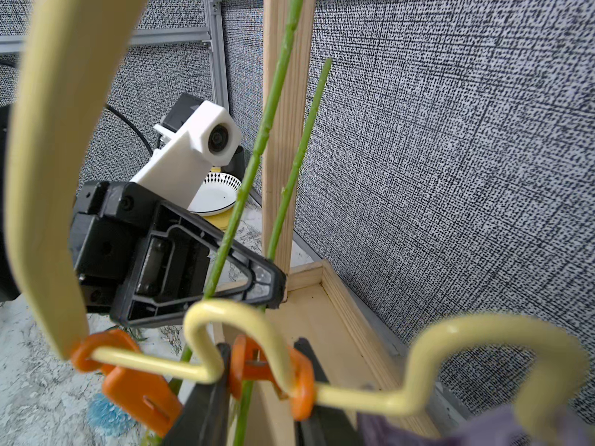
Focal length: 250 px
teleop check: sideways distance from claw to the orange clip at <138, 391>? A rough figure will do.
Should be 5cm left.
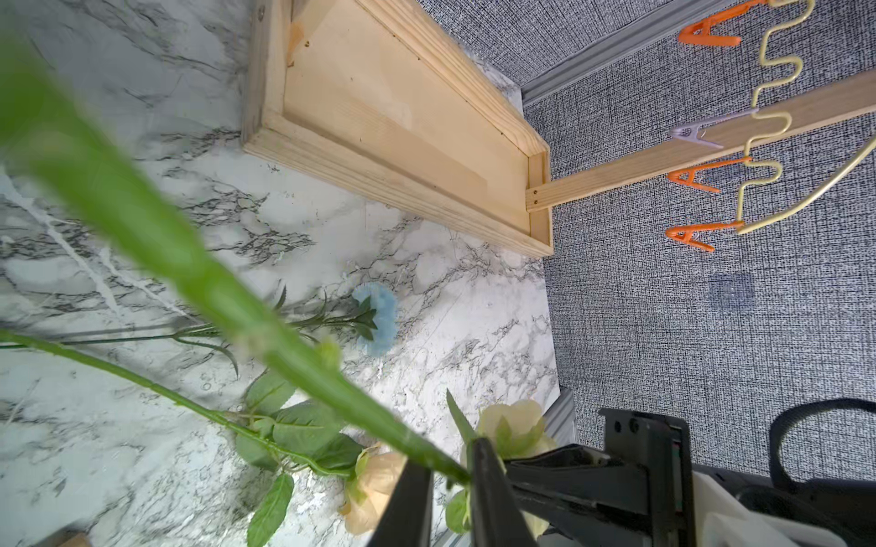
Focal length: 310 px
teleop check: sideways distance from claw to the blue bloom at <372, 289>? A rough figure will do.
Should be 8cm left.
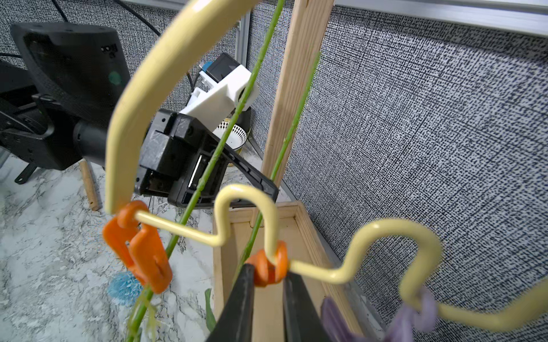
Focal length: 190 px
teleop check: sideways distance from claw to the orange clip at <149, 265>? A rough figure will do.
Should be 7cm left.
